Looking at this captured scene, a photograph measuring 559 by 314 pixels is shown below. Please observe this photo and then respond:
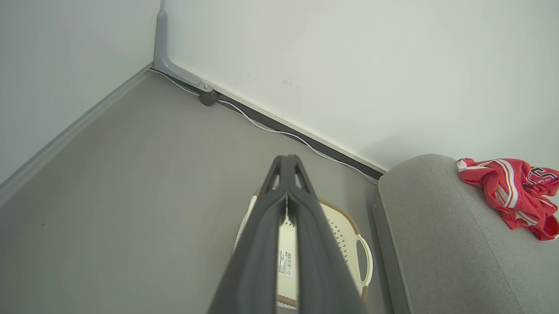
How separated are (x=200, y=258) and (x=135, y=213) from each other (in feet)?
0.49

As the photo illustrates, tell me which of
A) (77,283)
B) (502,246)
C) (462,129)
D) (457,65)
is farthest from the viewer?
(462,129)

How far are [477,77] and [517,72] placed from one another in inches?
3.80

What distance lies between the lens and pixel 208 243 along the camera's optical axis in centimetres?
43.5

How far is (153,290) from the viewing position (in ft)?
1.15

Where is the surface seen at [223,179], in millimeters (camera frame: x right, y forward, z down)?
(-137, 539, 74)

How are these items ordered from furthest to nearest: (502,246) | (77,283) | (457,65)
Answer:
(457,65) > (502,246) > (77,283)

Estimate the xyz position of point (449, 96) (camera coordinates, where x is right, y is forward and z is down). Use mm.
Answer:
(491, 612, -156)

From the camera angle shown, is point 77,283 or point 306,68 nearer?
point 77,283

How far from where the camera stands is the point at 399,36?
0.52 meters

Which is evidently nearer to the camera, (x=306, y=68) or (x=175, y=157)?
(x=175, y=157)

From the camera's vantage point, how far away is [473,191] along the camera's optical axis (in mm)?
491

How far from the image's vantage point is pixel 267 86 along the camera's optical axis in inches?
25.65

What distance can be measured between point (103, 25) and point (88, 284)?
0.42 metres

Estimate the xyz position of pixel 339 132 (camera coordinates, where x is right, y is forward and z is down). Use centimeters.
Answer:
(20.8, 74.9, -6.0)

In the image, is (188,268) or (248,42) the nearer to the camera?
(188,268)

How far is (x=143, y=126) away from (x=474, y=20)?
0.81 m

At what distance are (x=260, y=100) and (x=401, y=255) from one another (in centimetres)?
57.3

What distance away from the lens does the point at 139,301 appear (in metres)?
0.33

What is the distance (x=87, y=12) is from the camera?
309 millimetres

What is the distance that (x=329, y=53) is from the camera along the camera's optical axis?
1.861 ft

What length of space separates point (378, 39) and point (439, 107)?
29.8cm

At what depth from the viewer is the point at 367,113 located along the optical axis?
684 mm
